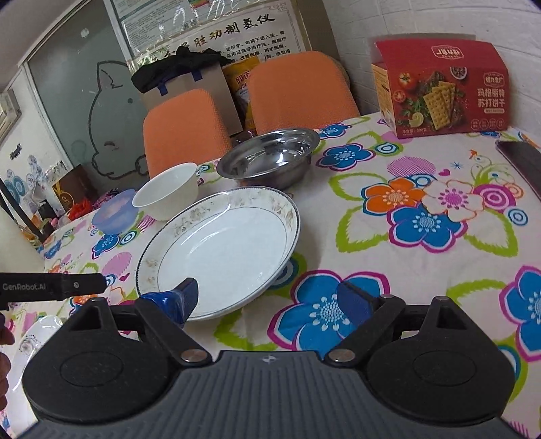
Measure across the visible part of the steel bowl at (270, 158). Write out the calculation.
Real size ~ 11.7 cm
Opposite edges: (222, 177), (314, 149)
Size in the image = sqrt((314 - 222)**2 + (177 - 149)**2) = 96 px
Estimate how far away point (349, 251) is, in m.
0.212
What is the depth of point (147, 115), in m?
0.861
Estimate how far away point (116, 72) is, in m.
1.093
